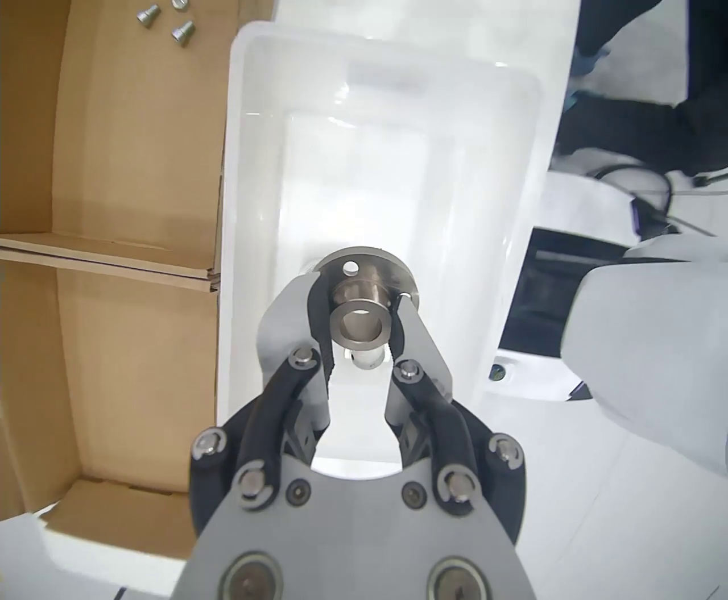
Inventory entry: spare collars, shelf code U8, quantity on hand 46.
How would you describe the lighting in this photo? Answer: Bright, with washed-out white areas
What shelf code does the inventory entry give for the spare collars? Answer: U8
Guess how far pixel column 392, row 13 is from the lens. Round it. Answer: Close to 23 centimeters.
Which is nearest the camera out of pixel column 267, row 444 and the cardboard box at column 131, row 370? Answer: Should be pixel column 267, row 444.
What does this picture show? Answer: A two-fingered robot gripper holds a flanged metal part above a white plastic bin, next to open cardboard compartments.
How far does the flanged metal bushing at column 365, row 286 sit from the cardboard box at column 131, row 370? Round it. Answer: They're about 32 centimeters apart.
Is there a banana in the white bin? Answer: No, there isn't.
